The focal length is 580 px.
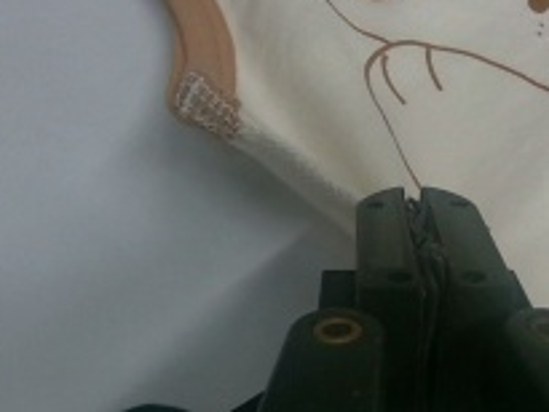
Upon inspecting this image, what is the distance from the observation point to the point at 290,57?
0.498 ft

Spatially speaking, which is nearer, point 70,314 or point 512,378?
point 512,378

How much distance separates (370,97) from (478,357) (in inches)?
3.33

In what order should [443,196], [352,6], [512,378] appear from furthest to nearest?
[352,6] > [443,196] > [512,378]

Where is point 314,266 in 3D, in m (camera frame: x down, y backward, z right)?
(0.013, -0.123, 0.009)

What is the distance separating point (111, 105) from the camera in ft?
0.482

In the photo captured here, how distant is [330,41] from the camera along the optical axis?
15.4cm

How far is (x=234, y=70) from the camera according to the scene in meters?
0.152

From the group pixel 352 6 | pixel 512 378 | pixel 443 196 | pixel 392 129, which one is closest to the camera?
pixel 512 378

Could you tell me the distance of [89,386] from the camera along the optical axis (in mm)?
116

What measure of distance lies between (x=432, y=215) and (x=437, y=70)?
6.5cm

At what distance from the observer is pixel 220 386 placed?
0.114 meters

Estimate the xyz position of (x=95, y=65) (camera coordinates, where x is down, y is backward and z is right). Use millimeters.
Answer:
(-35, -153, -44)

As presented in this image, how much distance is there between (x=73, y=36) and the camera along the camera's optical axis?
0.517 feet

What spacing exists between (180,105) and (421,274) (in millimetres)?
83

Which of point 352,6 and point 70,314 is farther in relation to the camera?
point 352,6

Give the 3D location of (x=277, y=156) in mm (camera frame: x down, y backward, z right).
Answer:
(-10, -123, 1)

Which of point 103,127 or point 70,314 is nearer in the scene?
point 70,314

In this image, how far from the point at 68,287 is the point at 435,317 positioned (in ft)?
0.259

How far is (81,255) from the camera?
5.07 inches

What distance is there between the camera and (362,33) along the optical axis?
0.508ft

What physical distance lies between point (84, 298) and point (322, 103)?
2.71 inches
